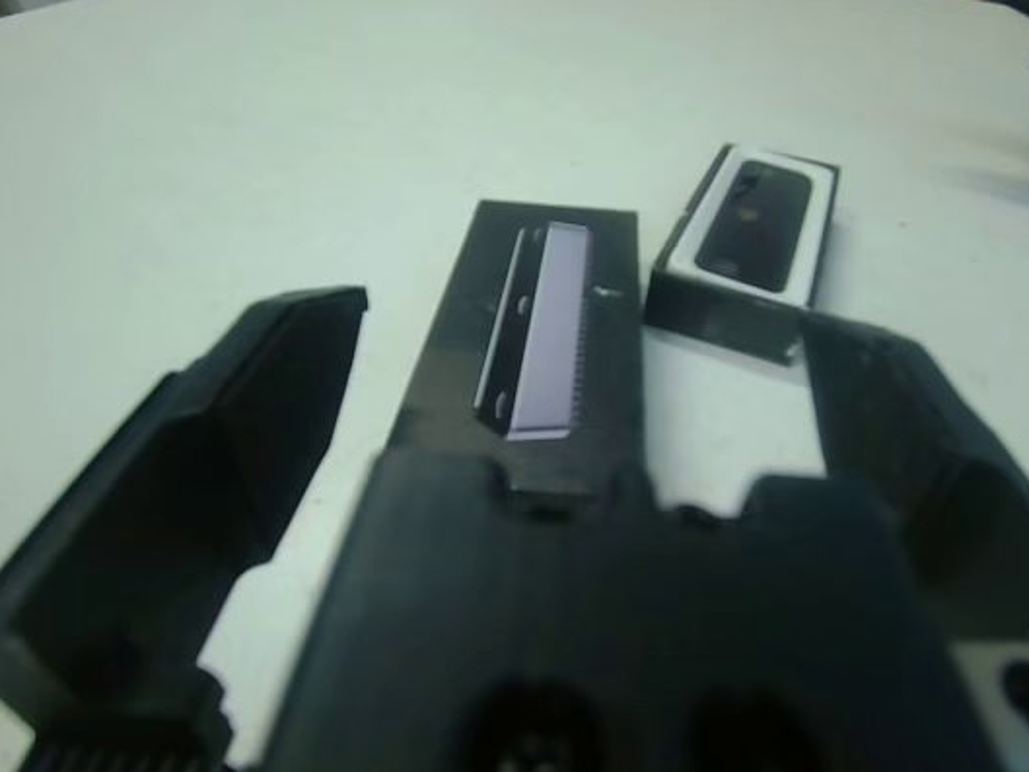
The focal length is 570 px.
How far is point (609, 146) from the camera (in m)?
0.29
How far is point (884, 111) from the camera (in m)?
0.35
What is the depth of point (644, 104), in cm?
33.6
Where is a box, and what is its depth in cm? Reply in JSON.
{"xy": [528, 374], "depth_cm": 13.3}
